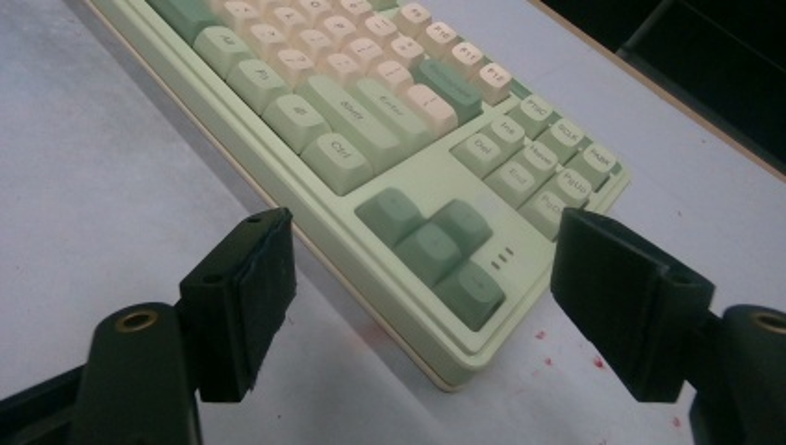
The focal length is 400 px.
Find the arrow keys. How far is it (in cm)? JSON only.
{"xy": [431, 251], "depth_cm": 13.2}
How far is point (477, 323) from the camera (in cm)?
12.8
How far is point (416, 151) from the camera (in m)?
0.167
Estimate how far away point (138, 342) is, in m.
0.061
